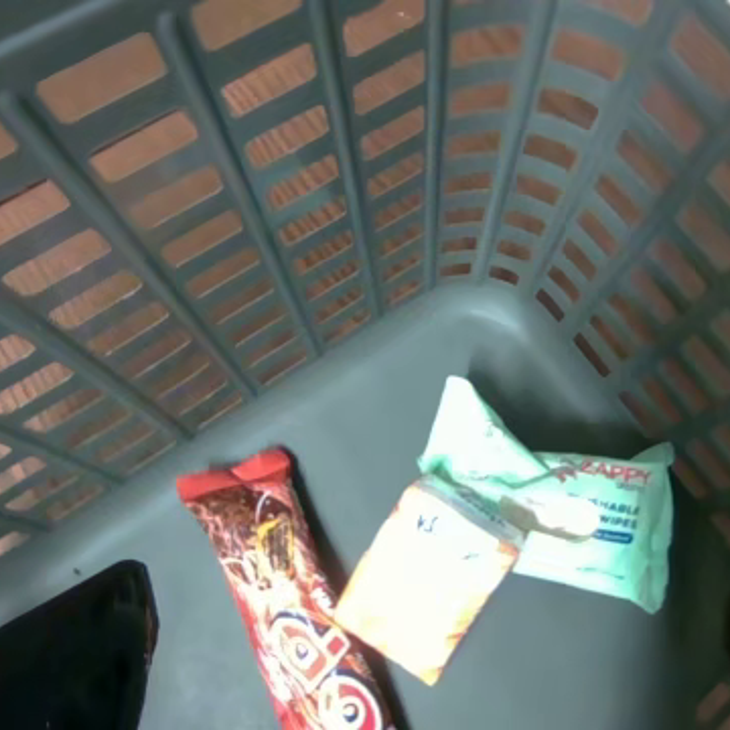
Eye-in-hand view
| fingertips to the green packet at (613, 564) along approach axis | 6 inches |
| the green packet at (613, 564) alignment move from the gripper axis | right by 3 inches / down by 5 inches |
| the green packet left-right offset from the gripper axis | right by 3 inches |
